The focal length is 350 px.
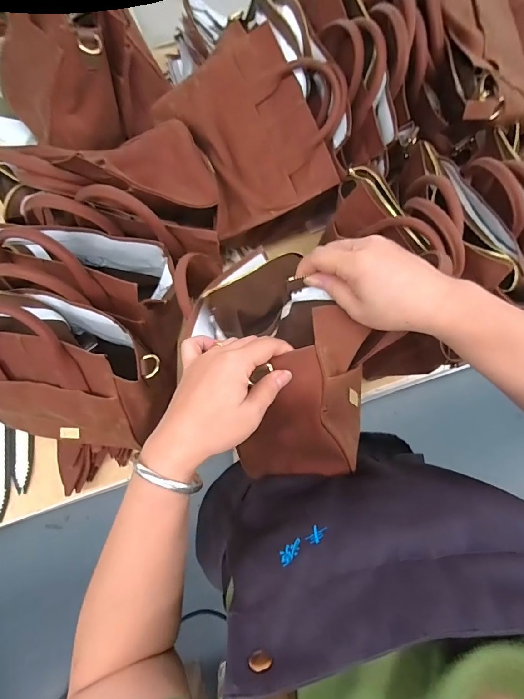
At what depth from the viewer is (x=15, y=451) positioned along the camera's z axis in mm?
549

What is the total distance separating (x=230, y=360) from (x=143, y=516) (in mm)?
128

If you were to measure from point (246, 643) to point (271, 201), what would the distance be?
0.493 meters

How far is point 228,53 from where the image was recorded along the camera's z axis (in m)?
0.483

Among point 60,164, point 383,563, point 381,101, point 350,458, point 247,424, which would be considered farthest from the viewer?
point 381,101

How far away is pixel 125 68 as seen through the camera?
1.630ft

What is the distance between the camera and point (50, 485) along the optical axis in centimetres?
52.9

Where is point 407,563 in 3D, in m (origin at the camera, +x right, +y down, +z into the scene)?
(0.079, 0.116, 0.191)

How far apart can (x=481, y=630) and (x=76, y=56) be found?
0.668 metres

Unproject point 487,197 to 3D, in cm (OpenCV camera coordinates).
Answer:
(31.4, -21.2, 48.7)

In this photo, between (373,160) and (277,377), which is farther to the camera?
(373,160)

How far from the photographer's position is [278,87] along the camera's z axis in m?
0.485

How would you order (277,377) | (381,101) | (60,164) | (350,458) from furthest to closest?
(381,101) > (60,164) > (350,458) > (277,377)

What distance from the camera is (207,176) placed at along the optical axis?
498 mm

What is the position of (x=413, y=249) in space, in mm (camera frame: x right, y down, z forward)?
(192, -127, 443)

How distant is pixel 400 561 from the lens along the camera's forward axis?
0.635 feet

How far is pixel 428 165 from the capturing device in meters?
0.467

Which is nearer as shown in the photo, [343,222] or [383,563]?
[383,563]

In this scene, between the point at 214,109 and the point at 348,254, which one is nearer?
the point at 348,254

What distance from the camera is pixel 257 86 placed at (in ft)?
1.591

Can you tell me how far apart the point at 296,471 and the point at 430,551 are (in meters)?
0.200

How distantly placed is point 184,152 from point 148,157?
48mm

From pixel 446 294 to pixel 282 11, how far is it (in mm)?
480
